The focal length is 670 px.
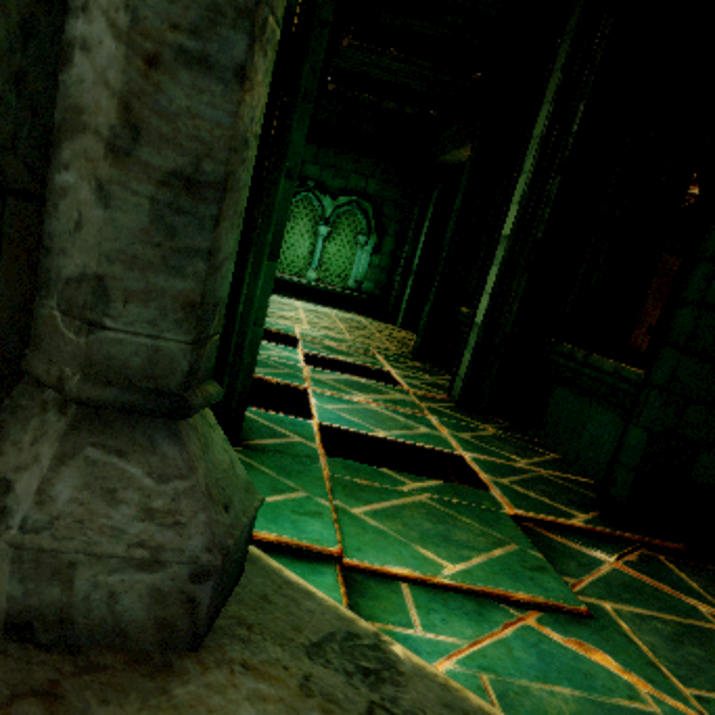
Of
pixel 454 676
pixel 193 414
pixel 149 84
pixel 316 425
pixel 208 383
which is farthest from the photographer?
pixel 316 425

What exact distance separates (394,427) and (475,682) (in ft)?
10.3

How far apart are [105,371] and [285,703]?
18.7 inches

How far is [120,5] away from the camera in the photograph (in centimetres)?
78

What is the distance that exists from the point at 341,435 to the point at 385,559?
6.08 ft

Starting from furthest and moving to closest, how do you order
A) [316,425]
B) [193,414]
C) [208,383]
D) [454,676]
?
[316,425]
[454,676]
[208,383]
[193,414]

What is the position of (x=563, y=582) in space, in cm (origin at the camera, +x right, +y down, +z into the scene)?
(92, 103, 298)

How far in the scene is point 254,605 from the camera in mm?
983

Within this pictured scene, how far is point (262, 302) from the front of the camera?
3413 millimetres

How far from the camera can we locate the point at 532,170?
21.5ft

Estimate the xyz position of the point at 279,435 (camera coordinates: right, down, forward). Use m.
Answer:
(-0.49, 0.51, 4.10)

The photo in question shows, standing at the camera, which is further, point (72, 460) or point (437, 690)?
point (437, 690)

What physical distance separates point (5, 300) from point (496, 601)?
7.76 ft

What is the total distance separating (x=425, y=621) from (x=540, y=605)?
0.63 metres

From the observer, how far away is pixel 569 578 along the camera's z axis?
3164 millimetres

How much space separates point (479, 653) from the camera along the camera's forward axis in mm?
2243

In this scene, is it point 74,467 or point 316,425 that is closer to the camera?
point 74,467

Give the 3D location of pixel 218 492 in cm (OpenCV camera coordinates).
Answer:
(-19, 19, 90)

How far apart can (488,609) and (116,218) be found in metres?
2.29

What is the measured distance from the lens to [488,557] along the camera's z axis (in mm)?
3035

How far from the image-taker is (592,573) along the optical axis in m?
3.29

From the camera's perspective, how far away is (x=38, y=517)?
29.3 inches

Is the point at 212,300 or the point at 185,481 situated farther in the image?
the point at 212,300
